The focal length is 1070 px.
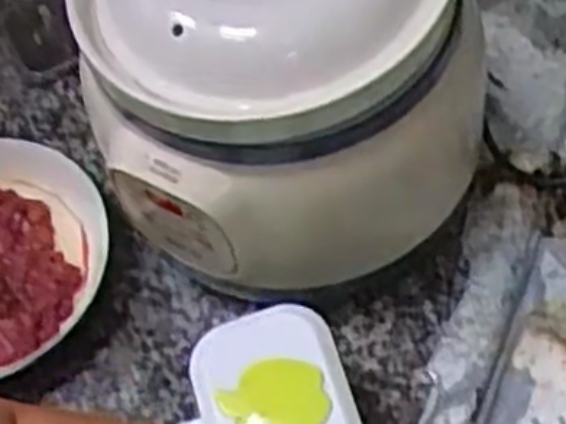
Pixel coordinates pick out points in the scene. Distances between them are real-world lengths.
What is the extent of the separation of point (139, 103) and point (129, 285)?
19.2cm

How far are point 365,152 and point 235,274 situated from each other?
0.403ft

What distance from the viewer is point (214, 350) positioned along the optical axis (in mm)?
585

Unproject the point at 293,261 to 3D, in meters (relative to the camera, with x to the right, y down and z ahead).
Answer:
(0.006, 0.028, 0.607)

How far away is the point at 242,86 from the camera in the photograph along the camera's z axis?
0.549 metres

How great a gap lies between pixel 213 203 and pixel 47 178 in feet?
0.656

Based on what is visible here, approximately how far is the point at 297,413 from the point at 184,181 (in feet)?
0.446

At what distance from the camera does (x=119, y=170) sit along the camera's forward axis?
1.906ft

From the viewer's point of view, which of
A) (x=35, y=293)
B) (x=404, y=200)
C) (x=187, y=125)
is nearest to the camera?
(x=187, y=125)

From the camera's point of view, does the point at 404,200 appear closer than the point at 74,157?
Yes

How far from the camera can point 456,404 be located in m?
0.646

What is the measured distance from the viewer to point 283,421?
566mm

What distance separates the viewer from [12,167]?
731 mm

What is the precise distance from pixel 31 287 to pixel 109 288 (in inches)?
1.98

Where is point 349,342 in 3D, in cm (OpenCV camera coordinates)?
(4.2, 8.2, 67.5)

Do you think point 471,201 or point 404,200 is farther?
point 471,201

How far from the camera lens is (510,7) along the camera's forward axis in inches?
29.56

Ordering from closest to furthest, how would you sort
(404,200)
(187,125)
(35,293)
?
(187,125) → (404,200) → (35,293)

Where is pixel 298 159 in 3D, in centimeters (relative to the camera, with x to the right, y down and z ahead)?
(0.8, -2.7, 55.0)

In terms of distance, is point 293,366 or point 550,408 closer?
point 293,366

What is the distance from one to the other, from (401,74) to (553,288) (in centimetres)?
23.4

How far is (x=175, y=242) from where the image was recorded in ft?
2.058

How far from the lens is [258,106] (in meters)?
0.541
